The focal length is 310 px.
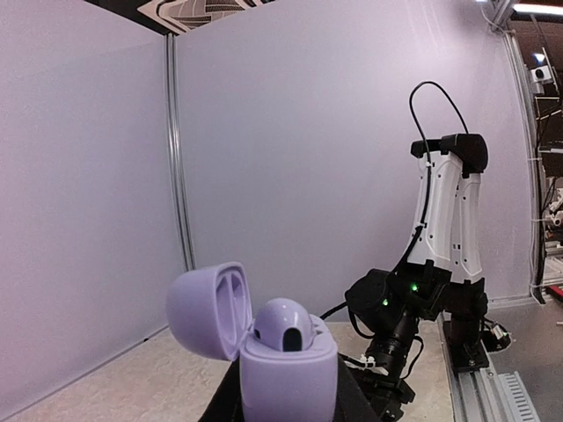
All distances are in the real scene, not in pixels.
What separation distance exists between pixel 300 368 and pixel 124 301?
0.795 meters

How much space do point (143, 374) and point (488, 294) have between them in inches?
33.77

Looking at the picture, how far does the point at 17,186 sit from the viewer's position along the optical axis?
46.4 centimetres

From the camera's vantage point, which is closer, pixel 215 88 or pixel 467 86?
pixel 467 86

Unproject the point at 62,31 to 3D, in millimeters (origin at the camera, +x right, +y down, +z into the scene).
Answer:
(-538, -443, 536)

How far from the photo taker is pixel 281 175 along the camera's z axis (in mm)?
847

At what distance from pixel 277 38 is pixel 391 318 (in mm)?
791

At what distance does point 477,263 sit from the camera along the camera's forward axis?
1.562 ft

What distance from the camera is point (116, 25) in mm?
703

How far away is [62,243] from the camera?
0.565m

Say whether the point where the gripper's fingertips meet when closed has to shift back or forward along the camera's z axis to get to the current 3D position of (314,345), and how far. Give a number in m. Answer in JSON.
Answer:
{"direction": "back", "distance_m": 0.019}

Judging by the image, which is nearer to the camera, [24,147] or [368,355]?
[368,355]

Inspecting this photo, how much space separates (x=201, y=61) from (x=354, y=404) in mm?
1028

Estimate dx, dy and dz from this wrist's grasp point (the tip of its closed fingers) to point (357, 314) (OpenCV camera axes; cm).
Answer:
(9.5, 8.1, 28.3)

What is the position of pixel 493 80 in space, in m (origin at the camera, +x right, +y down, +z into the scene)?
(0.540, -0.335, 0.616)

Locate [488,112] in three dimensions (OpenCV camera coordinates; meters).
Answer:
(0.517, -0.248, 0.634)

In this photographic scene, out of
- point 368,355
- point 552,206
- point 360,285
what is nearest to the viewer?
point 368,355

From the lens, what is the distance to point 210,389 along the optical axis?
0.503 meters

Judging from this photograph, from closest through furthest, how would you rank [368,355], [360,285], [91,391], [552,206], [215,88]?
[368,355]
[360,285]
[91,391]
[552,206]
[215,88]

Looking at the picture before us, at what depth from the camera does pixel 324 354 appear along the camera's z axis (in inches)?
2.78

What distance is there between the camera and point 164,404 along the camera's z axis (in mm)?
449

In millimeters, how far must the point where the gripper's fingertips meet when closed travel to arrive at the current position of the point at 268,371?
30

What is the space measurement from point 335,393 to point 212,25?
1.063 meters

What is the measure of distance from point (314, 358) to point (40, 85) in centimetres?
76.4

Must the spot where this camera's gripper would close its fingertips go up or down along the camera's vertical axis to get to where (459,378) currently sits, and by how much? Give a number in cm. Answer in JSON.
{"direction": "down", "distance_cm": 23.2}

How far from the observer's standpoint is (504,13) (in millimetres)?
511

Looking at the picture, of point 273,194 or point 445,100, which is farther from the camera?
point 273,194
